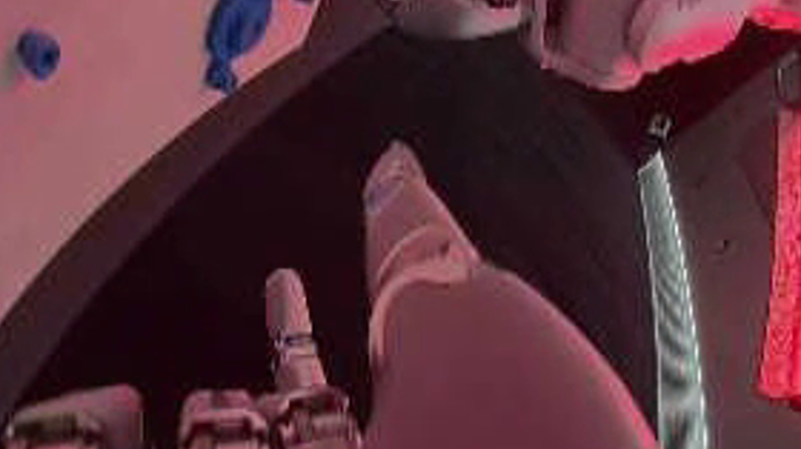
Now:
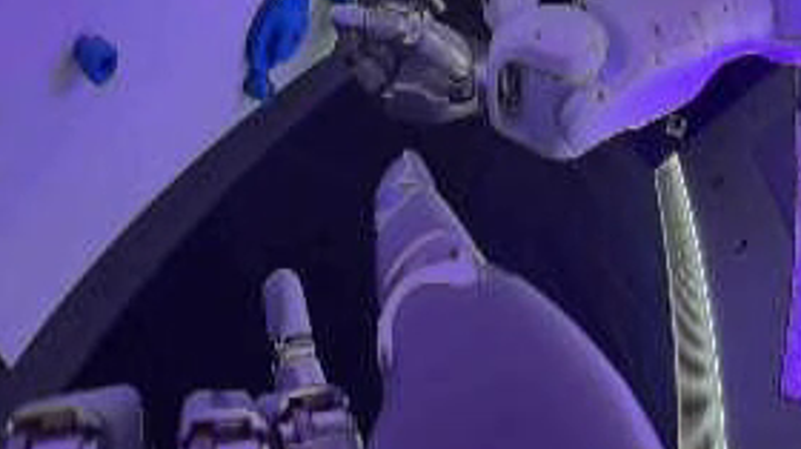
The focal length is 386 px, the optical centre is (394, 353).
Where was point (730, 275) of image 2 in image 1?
[712, 277]
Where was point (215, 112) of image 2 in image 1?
[176, 104]
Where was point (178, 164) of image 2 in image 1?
[137, 158]
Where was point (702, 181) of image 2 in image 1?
[684, 182]
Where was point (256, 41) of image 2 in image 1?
[216, 30]
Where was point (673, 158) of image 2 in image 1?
[656, 158]
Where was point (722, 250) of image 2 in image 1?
[704, 250]
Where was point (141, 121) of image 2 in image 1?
[93, 114]
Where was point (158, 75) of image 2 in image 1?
[109, 67]
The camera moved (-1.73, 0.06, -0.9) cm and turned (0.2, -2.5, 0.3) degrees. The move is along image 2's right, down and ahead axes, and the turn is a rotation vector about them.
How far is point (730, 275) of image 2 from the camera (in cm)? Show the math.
In image 1: (712, 277)
Lens distortion: too large to triangulate
Estimated depth ≈ 143.5 cm
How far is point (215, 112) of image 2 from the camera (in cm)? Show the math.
In image 1: (176, 104)
Lens distortion: too large to triangulate
Estimated depth ≈ 25.4 cm
